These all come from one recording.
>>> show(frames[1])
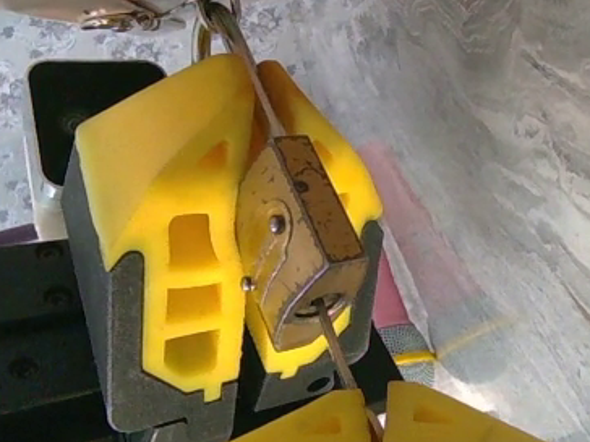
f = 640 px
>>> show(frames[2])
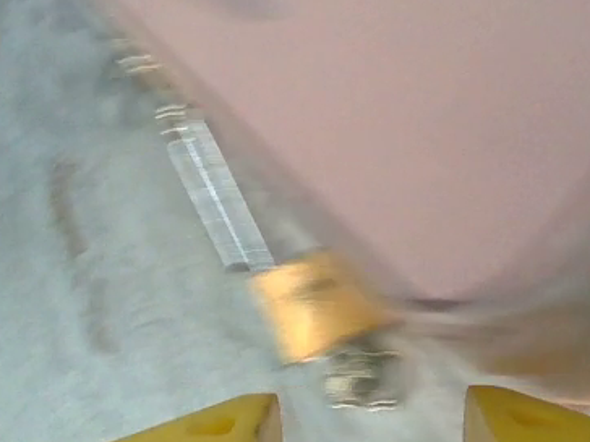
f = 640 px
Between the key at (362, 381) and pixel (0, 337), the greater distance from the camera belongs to pixel (0, 337).
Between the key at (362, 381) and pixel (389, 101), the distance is 9.6 centimeters.
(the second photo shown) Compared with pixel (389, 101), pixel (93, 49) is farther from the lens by 25.0 centimeters.
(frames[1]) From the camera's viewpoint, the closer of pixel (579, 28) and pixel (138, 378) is pixel (579, 28).
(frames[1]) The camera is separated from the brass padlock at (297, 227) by 10.0 centimeters.
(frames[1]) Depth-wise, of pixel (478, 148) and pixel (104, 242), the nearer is pixel (104, 242).
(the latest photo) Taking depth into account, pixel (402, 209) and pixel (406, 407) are 8.8 centimeters apart.
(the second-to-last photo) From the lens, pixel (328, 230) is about 9.7 centimeters away.
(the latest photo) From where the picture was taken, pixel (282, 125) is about 10.6 centimeters away.
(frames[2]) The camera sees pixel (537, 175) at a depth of 7.8 centimeters.
